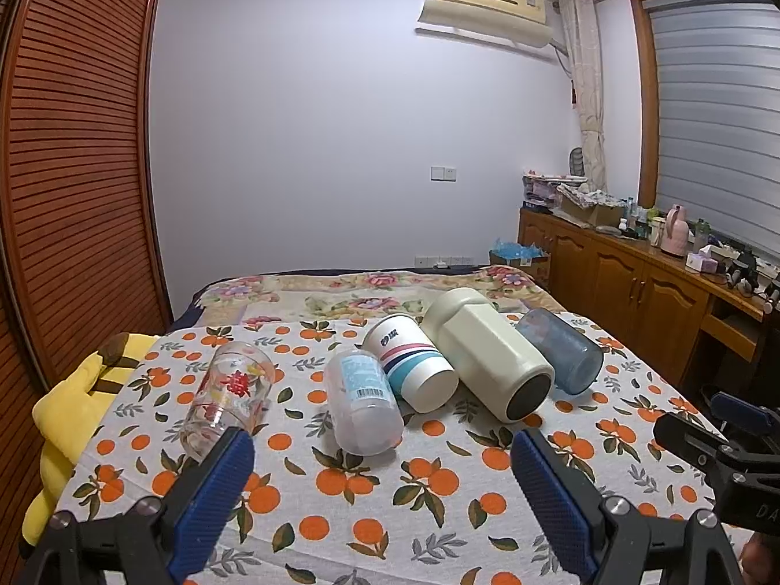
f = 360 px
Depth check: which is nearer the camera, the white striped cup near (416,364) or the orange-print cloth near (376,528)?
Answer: That would be the orange-print cloth.
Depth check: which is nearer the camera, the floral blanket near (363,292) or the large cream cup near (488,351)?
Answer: That would be the large cream cup.
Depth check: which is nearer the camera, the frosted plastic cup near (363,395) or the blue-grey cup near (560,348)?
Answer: That would be the frosted plastic cup.
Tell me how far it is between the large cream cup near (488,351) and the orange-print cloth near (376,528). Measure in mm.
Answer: About 179 mm.
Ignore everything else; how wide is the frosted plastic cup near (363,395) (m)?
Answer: 0.054 m
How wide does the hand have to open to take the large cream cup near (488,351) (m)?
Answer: Approximately 0.074 m.
